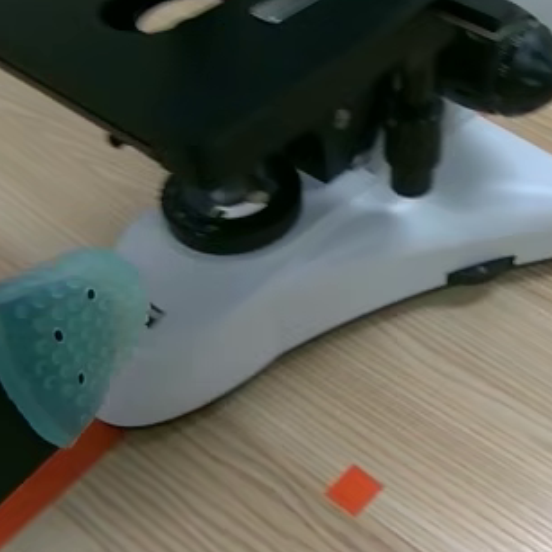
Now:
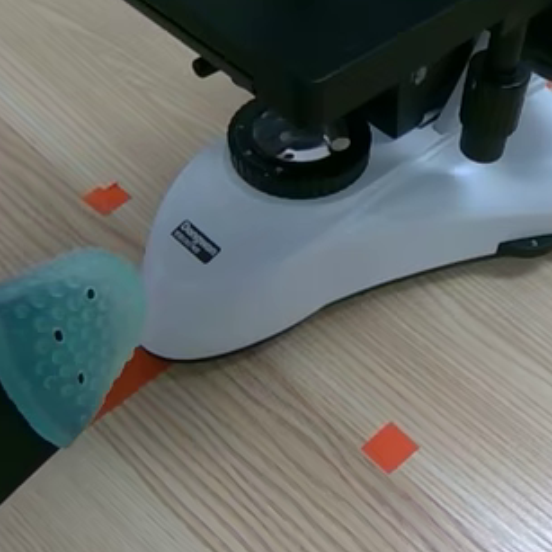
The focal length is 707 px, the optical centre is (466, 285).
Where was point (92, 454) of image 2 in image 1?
[54, 532]
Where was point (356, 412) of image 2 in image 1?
[318, 458]
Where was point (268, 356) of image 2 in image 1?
[227, 412]
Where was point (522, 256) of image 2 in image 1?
[472, 283]
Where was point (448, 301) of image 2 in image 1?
[403, 336]
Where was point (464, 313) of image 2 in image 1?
[420, 347]
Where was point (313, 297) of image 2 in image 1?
[263, 349]
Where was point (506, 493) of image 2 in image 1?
[474, 523]
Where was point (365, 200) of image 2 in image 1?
[303, 247]
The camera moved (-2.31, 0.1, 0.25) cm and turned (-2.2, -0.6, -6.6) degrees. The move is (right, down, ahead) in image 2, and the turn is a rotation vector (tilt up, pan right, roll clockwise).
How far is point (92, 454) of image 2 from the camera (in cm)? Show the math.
In image 1: (54, 532)
Lens distortion: too large to triangulate
Depth ≈ 30.6 cm
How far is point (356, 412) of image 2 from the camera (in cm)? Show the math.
In image 1: (318, 458)
Lens distortion: small
Corrected for the turn = (318, 458) rotated by (2.2, 0.6, 6.6) degrees = (310, 412)
Shift in x = 310 - 356 = -46 px
Pixels from centre = 310 - 466 = -156 px
Depth = (focal length * move right - pixels from centre * move ahead) / shift = (707 * (-2.31) - (-156) * 0.25) / (-46) = (-1633.17 - (-39)) / (-46) = -1594.17 / (-46) = 34.7 cm
